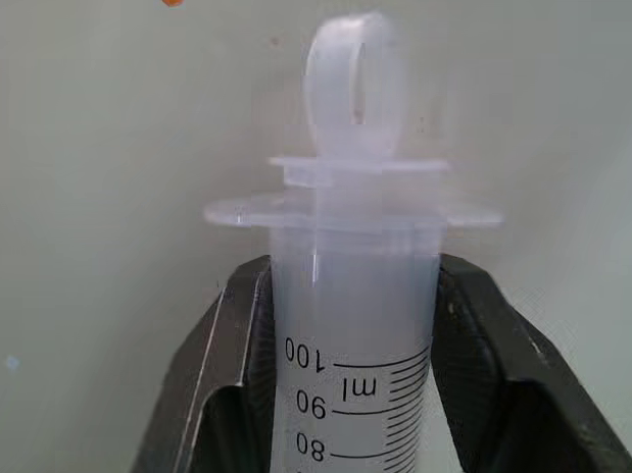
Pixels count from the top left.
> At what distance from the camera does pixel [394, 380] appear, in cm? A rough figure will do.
8 centimetres
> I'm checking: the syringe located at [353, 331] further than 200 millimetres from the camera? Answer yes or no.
no
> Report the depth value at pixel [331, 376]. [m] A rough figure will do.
0.08 metres
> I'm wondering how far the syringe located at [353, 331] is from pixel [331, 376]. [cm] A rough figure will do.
1 centimetre
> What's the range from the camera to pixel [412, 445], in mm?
89 millimetres
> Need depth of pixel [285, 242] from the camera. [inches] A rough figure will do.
3 inches
